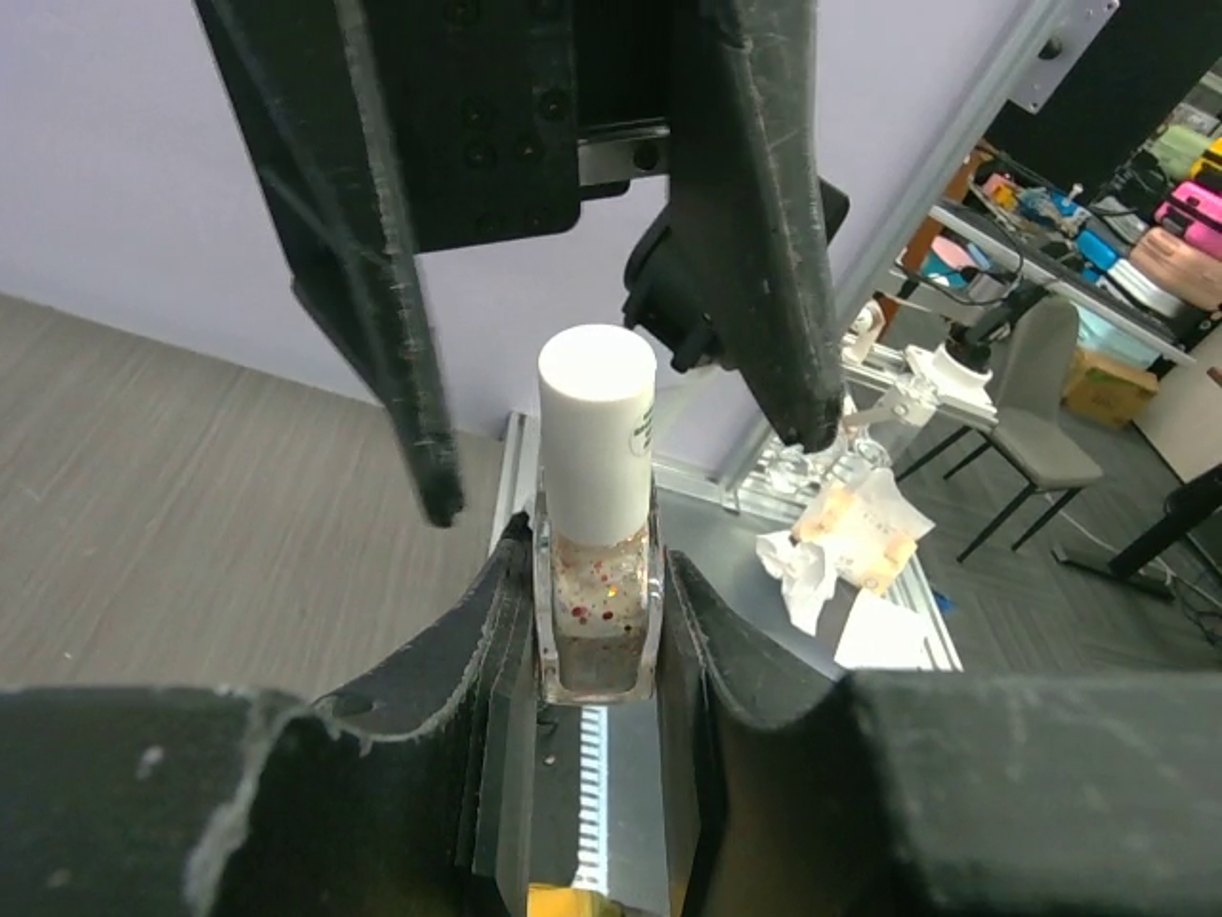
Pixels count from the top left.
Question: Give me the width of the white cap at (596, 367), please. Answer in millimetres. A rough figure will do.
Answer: 15

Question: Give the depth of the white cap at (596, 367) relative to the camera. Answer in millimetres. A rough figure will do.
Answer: 97

